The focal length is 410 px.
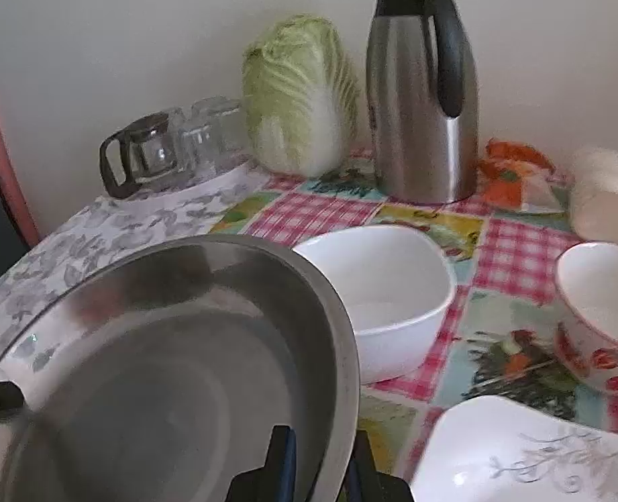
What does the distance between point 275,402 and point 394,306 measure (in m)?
0.179

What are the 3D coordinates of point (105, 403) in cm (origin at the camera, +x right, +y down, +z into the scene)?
(-10.7, 7.4, 18.5)

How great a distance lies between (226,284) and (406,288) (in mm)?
148

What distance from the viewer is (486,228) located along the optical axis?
393 mm

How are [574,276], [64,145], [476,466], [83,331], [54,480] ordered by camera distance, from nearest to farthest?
[54,480], [476,466], [83,331], [574,276], [64,145]

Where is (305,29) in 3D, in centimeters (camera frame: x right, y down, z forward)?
(-0.5, -26.2, 43.3)

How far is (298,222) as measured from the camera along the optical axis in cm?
44.8

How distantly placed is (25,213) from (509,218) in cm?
156.8

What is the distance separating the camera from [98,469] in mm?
154

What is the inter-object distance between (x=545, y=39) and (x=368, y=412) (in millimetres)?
524

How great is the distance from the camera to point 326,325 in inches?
5.70

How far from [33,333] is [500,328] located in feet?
1.059

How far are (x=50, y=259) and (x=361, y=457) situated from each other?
1.871 feet

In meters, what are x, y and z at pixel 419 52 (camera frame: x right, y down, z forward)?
(0.109, -0.207, 0.377)

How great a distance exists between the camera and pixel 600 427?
19.5 cm

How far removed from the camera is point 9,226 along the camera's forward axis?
3.820 ft

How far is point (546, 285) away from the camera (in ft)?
1.020

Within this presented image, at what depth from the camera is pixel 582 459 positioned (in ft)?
0.557

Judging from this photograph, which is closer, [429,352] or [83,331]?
[83,331]

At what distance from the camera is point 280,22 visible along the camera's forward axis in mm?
460

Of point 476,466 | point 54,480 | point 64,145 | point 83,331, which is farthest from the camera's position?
point 64,145

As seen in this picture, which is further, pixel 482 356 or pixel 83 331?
pixel 482 356

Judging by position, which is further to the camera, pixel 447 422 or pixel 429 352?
pixel 429 352
